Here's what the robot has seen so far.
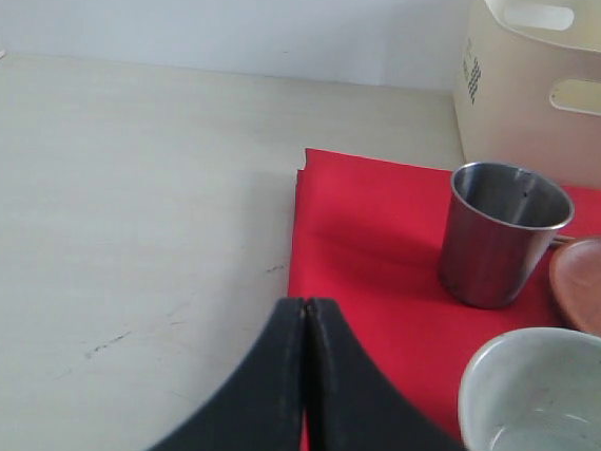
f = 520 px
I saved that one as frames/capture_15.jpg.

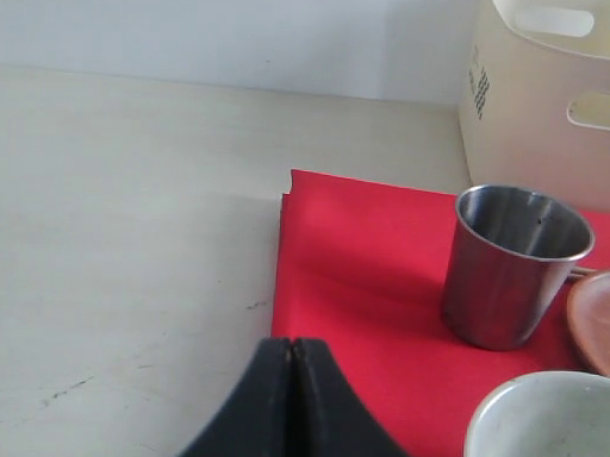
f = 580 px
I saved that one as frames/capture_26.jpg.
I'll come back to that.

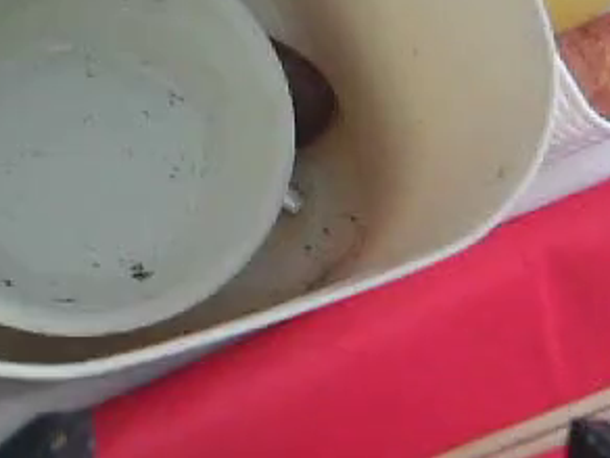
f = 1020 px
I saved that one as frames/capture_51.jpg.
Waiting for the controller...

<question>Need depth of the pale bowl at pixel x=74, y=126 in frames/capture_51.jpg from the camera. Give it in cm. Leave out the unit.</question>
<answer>35.6</answer>
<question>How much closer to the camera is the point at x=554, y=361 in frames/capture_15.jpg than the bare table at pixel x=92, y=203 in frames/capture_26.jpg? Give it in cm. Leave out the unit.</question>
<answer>17.4</answer>
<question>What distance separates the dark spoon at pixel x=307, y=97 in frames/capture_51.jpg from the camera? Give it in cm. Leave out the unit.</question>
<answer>36.9</answer>
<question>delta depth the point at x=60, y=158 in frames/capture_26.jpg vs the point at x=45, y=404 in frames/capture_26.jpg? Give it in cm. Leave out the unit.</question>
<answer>19.8</answer>
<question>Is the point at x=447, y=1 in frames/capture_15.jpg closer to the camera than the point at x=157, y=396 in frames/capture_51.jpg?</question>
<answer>no</answer>
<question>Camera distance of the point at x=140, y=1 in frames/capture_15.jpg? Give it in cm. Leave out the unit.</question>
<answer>61.0</answer>
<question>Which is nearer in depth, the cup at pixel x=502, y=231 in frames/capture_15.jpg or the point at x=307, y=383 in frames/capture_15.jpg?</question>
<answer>point at x=307, y=383 in frames/capture_15.jpg</answer>
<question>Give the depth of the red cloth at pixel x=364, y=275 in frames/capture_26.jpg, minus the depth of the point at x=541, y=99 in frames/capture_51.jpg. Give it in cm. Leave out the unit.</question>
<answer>14.4</answer>
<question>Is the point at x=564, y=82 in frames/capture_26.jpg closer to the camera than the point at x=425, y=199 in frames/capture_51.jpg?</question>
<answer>no</answer>
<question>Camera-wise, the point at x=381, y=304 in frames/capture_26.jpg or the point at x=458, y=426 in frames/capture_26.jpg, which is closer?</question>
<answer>point at x=458, y=426 in frames/capture_26.jpg</answer>
